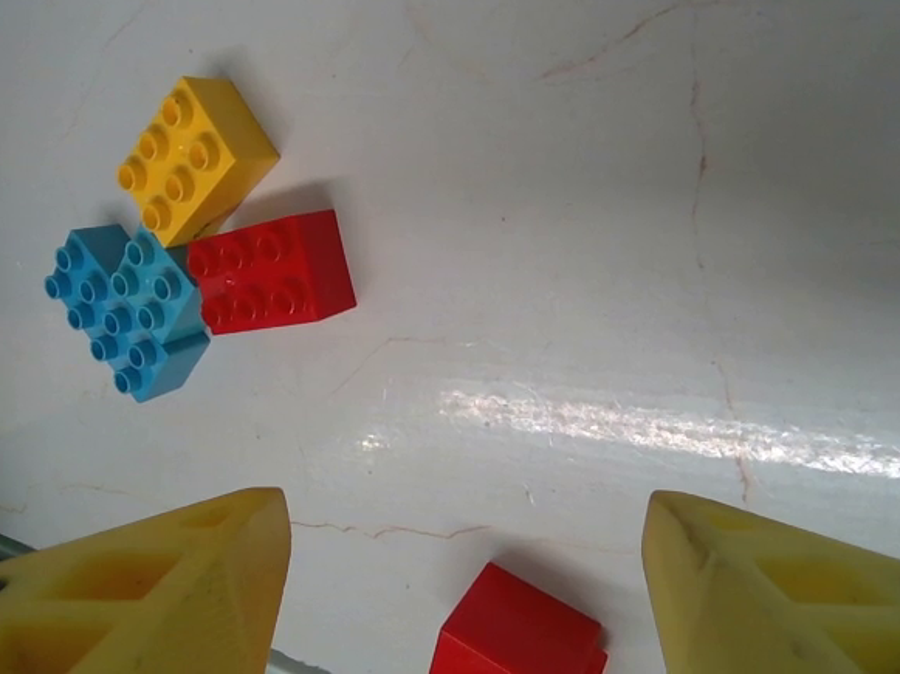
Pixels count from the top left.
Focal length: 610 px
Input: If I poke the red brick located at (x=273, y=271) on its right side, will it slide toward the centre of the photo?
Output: No.
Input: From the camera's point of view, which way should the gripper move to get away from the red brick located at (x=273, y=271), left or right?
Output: Right.
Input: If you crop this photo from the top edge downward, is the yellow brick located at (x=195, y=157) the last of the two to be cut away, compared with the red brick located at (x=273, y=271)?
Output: No.
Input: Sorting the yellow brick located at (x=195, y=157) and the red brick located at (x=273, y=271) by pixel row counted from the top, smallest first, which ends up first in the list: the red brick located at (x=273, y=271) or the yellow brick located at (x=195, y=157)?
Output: The yellow brick.
